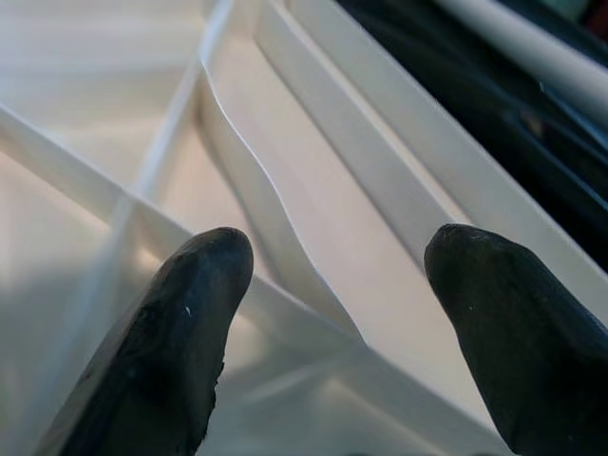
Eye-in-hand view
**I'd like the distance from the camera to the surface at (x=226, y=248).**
8.9 cm

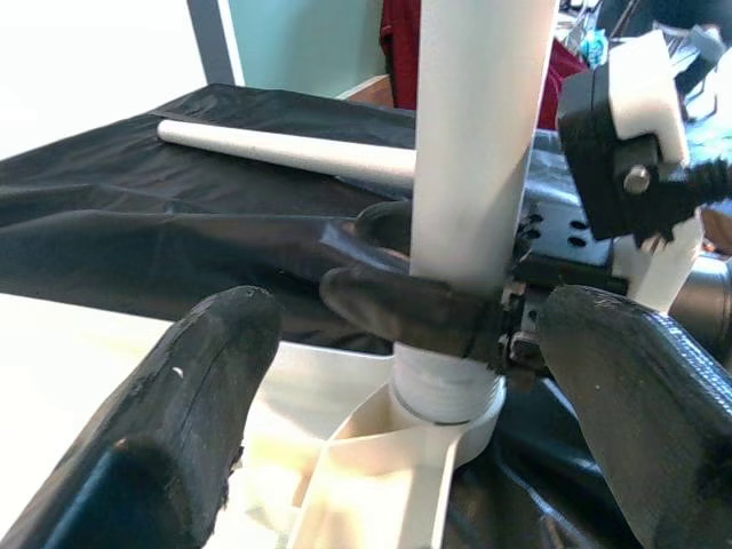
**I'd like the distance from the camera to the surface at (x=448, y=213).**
15.2 cm

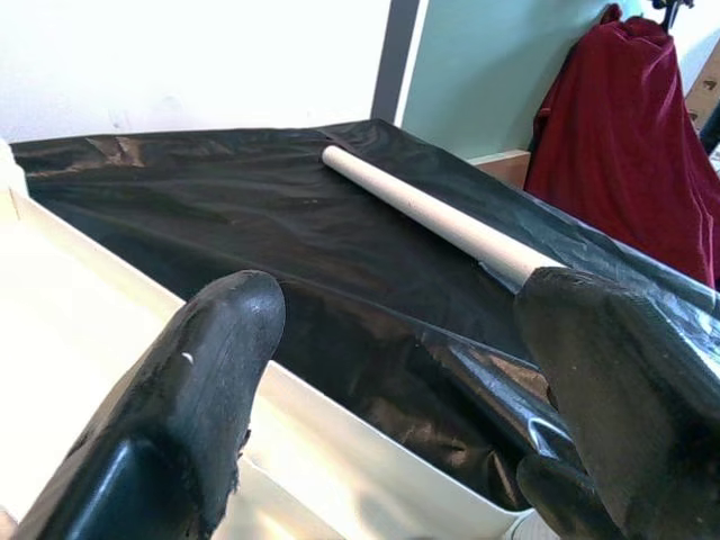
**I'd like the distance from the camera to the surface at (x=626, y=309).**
6.9 cm

